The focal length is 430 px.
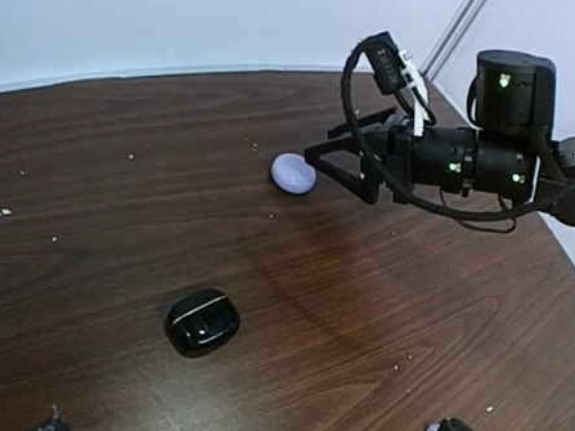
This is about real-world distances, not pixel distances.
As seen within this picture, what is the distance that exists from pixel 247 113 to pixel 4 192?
0.299 metres

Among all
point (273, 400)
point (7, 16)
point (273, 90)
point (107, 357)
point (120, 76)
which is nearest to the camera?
point (107, 357)

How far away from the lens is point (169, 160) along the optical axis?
0.432 metres

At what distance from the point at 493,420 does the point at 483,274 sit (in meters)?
0.186

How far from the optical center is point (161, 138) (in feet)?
1.468

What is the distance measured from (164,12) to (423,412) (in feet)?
1.714

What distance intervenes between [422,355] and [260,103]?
0.359 m

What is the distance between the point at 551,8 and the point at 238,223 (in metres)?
0.669

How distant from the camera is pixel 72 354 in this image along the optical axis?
0.282 m

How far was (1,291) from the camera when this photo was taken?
0.285 meters

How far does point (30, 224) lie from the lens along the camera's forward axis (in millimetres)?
330

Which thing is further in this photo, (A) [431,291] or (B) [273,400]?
(A) [431,291]

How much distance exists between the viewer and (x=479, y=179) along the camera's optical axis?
35.2 centimetres

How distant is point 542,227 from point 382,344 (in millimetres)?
430

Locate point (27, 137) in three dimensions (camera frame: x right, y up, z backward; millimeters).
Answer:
(-263, 82, -382)

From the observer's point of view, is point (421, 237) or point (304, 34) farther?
point (304, 34)

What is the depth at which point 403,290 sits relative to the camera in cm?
44.1

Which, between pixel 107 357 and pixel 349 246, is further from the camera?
pixel 349 246

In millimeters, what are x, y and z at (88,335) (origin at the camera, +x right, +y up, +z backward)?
(-150, -91, -296)

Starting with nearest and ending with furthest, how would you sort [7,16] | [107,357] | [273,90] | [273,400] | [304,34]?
[107,357] → [273,400] → [7,16] → [273,90] → [304,34]

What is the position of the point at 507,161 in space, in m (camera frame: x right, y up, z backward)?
(0.189, 0.046, -0.338)

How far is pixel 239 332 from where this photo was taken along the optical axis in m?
0.347

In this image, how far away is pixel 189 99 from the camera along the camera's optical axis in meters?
0.504
